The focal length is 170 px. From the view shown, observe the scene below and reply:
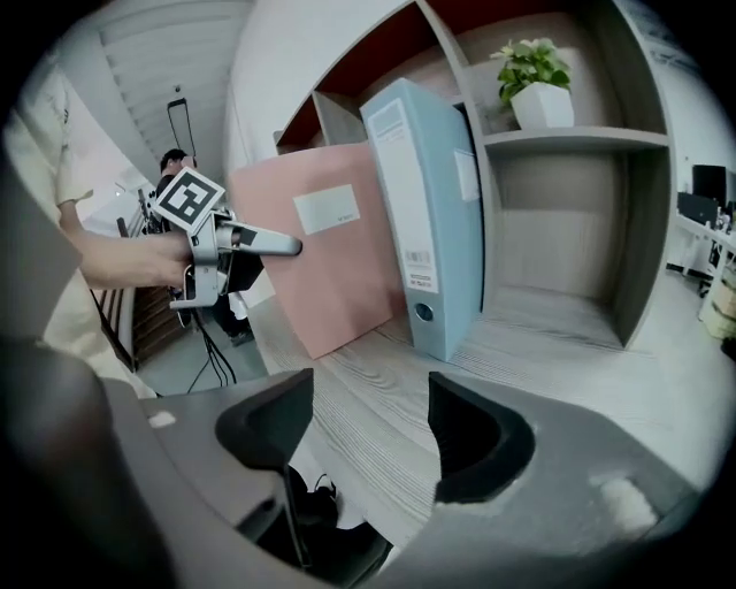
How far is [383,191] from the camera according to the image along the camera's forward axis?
0.552 feet

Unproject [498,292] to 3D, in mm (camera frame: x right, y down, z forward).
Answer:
(273, 9, 313)

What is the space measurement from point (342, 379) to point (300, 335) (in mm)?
95

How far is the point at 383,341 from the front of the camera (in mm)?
293

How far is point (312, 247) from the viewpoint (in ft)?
0.783

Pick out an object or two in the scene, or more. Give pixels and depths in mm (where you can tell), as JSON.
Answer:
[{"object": "box", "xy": [328, 258], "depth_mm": 253}, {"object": "counter", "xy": [551, 335]}, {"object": "plant", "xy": [535, 75]}, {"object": "binder", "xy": [426, 219], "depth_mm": 149}]

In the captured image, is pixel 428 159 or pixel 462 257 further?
pixel 462 257

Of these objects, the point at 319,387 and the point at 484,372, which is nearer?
the point at 484,372

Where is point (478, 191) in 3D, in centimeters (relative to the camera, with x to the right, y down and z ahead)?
(15.1, -13.2, 19.5)

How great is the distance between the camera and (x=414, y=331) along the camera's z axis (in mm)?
239

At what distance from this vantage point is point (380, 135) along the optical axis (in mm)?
135

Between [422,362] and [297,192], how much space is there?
0.969 ft

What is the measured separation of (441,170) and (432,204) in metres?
0.037

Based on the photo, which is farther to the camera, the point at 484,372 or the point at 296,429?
the point at 484,372

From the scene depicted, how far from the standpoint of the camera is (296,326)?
25.7cm

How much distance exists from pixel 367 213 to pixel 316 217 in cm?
8.0

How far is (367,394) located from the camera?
211mm

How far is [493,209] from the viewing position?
204 millimetres
